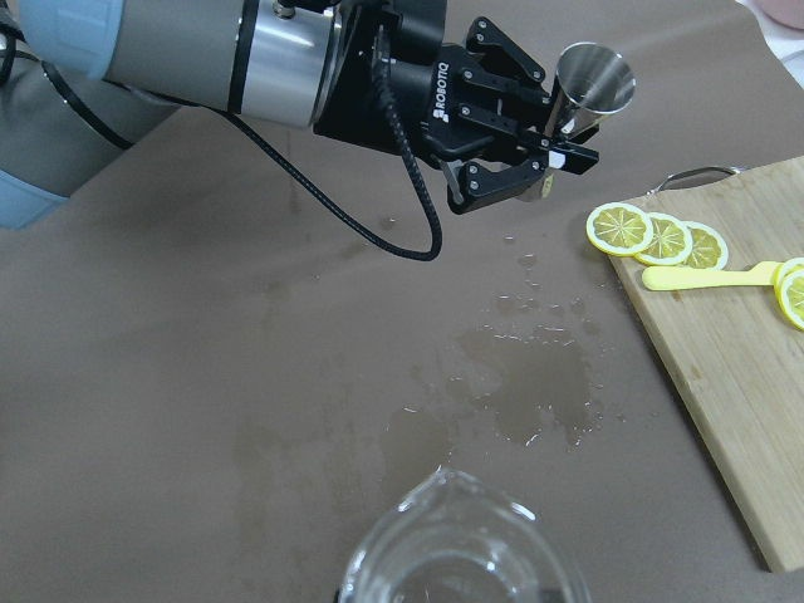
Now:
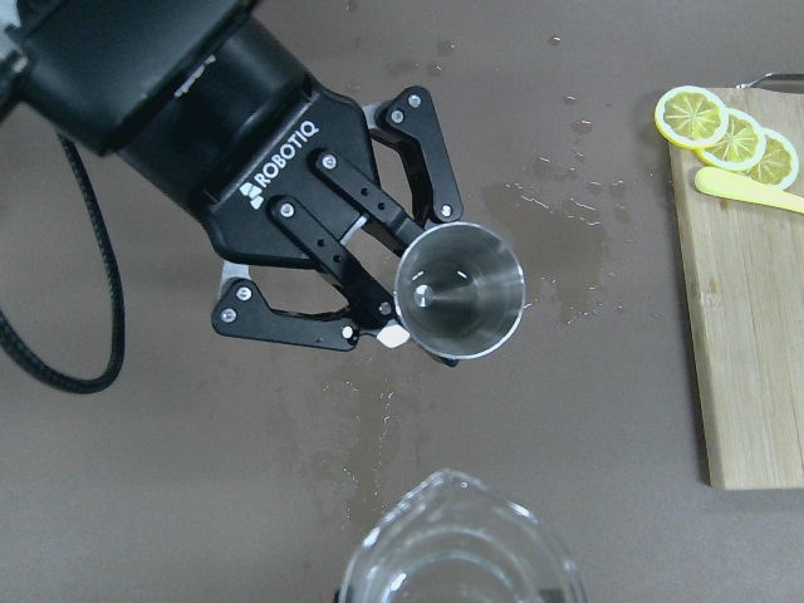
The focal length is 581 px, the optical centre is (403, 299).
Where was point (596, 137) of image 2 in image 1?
[543, 266]
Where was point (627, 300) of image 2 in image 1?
[623, 407]
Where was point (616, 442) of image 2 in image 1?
[664, 554]
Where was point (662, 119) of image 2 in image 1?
[595, 236]
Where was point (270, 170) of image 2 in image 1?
moved
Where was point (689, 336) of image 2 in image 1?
[692, 424]
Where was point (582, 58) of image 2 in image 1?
[508, 203]
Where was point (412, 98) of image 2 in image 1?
moved
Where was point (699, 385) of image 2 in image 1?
[720, 470]
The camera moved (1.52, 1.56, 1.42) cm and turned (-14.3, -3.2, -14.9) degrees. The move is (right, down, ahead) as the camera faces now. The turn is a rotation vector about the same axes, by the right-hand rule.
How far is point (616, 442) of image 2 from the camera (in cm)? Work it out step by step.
In image 1: (664, 554)
Lens distortion: small
Corrected for the turn = (664, 554) rotated by (14.3, 3.2, 14.9) degrees = (627, 457)
Disparity in y = 457 - 442 = 15 px
Pixels from centre = 457 - 299 = 158 px
Depth = (focal length * move down - pixels from centre * move ahead) / disparity = (581 * 1.56 - 158 * 1.42) / 15 = (906.36 - 224.36) / 15 = 682 / 15 = 45.5 cm
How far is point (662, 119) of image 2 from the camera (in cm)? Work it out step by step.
In image 1: (595, 236)
Lens distortion: small
Corrected for the turn = (595, 236) rotated by (14.3, 3.2, 14.9) degrees = (672, 142)
Disparity in y = 142 - 119 = 23 px
Pixels from centre = 142 - 299 = -157 px
Depth = (focal length * move down - pixels from centre * move ahead) / disparity = (581 * 1.56 - (-157) * 1.42) / 23 = (906.36 - (-222.94)) / 23 = 1129.3 / 23 = 49.1 cm
